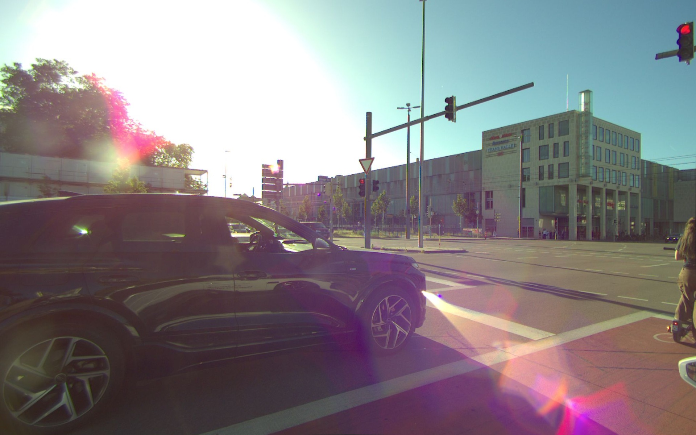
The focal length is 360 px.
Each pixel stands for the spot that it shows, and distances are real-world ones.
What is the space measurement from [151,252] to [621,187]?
87.6 metres

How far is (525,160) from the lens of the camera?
2614 inches

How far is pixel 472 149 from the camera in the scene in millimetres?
75964

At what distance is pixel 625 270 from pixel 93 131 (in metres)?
62.2

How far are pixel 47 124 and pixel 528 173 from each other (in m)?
75.7

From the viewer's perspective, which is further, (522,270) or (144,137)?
(144,137)

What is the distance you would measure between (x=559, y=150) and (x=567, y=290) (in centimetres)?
6382

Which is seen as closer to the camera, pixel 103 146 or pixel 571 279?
pixel 571 279

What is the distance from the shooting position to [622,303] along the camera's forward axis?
6.67 m

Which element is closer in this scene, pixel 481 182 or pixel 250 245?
pixel 250 245

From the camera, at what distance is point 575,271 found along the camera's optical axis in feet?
35.3

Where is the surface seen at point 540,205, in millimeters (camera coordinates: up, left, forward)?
(2545, -34079, 64010)

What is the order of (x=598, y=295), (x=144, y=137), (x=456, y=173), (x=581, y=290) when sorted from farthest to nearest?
(x=456, y=173) > (x=144, y=137) > (x=581, y=290) > (x=598, y=295)

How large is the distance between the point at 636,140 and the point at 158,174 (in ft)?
292

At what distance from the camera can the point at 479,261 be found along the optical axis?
1274 centimetres

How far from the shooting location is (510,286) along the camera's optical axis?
8057 millimetres

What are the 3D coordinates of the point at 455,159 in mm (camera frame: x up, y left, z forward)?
(12984, -23266, 79440)

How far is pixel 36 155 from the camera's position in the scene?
38.2 metres

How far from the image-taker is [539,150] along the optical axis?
64.6m

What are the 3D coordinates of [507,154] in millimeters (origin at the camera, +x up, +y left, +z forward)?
(12211, -30480, 69324)

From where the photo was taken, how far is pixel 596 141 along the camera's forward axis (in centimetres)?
6487

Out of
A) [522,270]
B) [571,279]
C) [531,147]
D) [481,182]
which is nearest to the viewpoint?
[571,279]

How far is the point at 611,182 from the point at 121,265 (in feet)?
274
